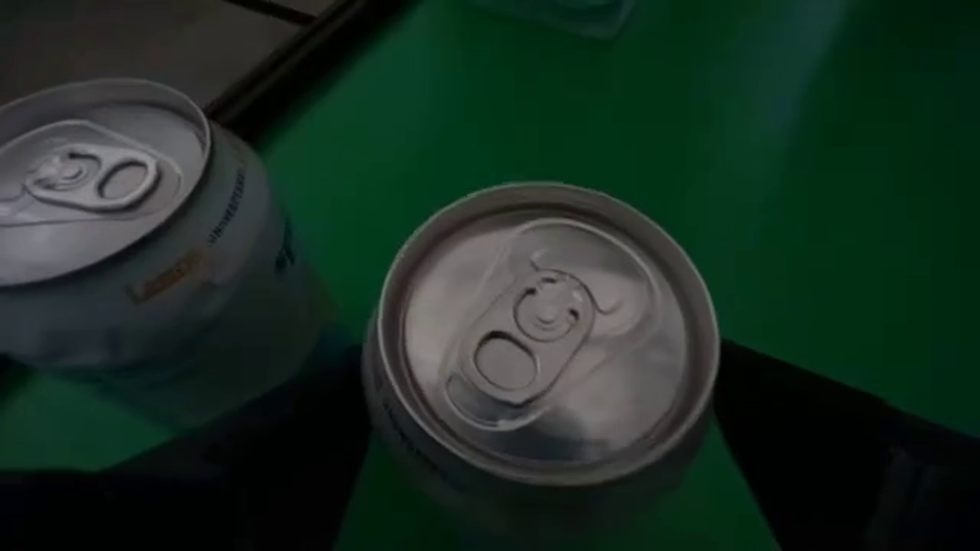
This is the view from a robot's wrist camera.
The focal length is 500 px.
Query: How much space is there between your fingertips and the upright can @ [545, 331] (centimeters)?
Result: About 3 cm straight-line.
